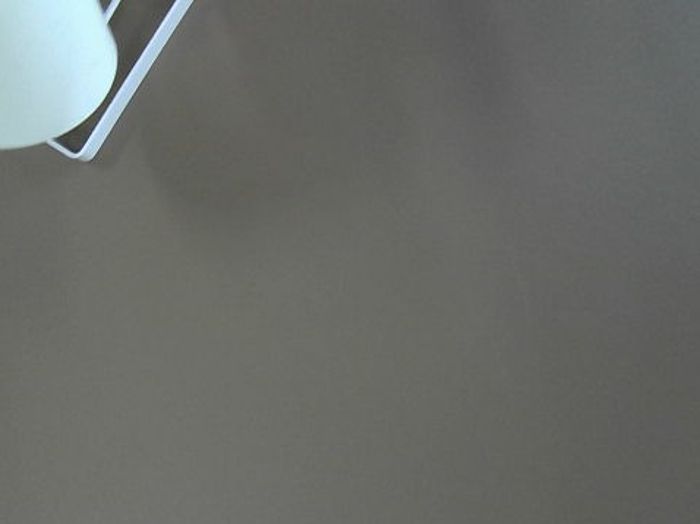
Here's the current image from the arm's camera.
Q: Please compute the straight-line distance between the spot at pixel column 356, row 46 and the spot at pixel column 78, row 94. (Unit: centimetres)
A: It's about 14.0 centimetres.
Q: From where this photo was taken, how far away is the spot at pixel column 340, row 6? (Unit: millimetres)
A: Maybe 325 millimetres.
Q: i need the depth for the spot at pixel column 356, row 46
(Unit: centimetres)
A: 32.5 centimetres from the camera.
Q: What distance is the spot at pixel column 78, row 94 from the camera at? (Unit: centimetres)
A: I'd estimate 23.6 centimetres.
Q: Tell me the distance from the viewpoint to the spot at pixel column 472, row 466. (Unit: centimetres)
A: Depth: 32.4 centimetres.
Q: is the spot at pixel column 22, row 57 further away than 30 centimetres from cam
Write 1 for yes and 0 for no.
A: 0
